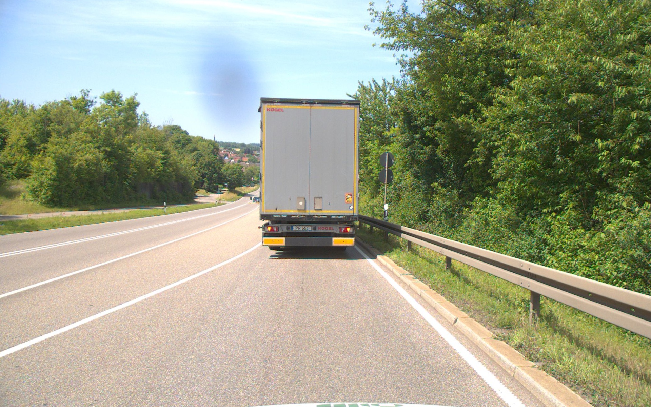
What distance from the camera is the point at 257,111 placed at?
13.8m

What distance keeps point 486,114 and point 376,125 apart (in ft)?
77.1

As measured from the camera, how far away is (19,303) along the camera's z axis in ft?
26.2

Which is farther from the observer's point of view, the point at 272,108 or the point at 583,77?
the point at 272,108

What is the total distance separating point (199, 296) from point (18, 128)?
79.4 metres

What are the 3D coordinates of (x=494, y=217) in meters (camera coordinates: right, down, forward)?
(4.30, 0.44, 14.41)

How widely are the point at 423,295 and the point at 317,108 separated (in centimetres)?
663

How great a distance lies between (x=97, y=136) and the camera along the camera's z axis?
2338 inches

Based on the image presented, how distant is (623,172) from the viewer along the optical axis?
10.7m

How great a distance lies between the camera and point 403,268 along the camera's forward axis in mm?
11775

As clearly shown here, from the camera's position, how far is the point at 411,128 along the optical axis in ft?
73.6

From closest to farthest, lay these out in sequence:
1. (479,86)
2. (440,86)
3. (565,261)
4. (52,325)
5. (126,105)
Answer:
1. (52,325)
2. (565,261)
3. (479,86)
4. (440,86)
5. (126,105)

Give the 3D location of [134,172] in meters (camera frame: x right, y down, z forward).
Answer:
(-24.84, -3.33, 69.28)

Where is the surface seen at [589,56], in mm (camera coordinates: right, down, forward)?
(4588, -2430, 9718)

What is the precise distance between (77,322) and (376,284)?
16.6 feet

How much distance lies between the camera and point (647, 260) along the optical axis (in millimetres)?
8011

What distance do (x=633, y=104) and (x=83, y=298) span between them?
969 cm

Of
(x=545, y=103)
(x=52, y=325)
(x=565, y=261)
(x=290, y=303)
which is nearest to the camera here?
(x=52, y=325)

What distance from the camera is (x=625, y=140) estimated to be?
10227mm

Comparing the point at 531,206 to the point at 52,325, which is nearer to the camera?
the point at 52,325

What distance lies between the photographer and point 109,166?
59063 mm

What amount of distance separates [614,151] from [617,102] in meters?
1.00

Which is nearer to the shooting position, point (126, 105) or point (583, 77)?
point (583, 77)
